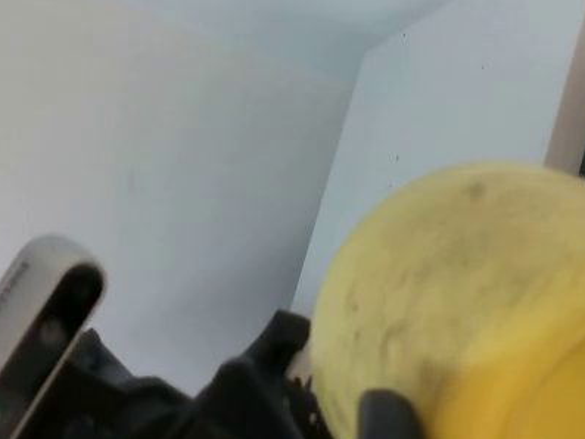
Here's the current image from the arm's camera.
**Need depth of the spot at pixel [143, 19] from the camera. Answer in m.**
Around 1.37 m

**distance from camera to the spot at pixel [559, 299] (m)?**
Around 0.10 m

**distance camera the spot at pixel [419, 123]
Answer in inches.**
Around 40 in

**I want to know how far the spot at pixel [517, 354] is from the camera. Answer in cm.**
Around 10 cm

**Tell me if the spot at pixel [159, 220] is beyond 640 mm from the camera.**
Yes

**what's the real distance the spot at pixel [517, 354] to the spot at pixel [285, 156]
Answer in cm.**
Around 137 cm

